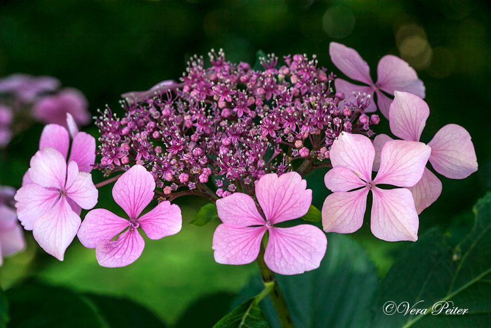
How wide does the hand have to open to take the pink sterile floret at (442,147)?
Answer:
About 3.1 centimeters
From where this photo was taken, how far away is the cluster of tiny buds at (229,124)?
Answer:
About 17.6 centimeters
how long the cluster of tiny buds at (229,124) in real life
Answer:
About 8.7 centimeters
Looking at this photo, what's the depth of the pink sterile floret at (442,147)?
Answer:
About 16.5 centimeters
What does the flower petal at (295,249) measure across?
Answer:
About 1.8 centimeters
